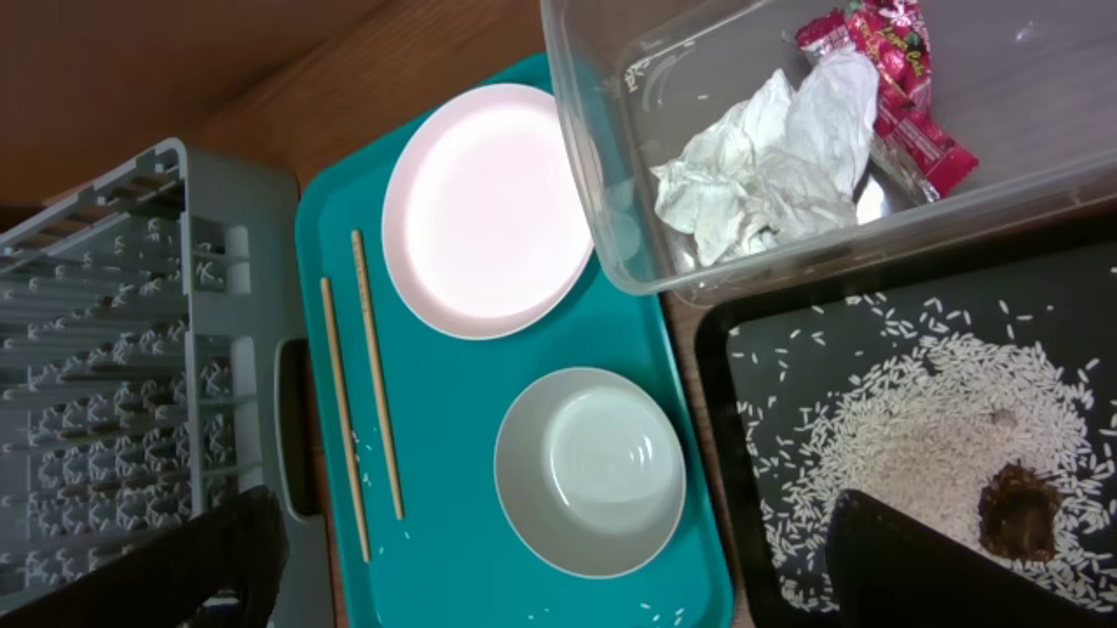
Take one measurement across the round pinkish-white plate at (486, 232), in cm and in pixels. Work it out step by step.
Physical size: about 18.4 cm
Edge pixels: (448, 101), (510, 332)
Size in the image = sqrt((510 - 448)^2 + (332 - 101)^2) = 239 px
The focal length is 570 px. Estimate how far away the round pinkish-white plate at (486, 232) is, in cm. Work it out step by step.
Depth = focal length * physical size / size in the image = 570 * 18.4 / 239 = 43.9 cm
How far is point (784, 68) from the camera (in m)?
0.33
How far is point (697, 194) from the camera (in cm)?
32.1
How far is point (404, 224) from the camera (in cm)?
44.6
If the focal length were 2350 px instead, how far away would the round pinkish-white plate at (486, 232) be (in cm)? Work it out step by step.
Depth = focal length * physical size / size in the image = 2350 * 18.4 / 239 = 180.9 cm
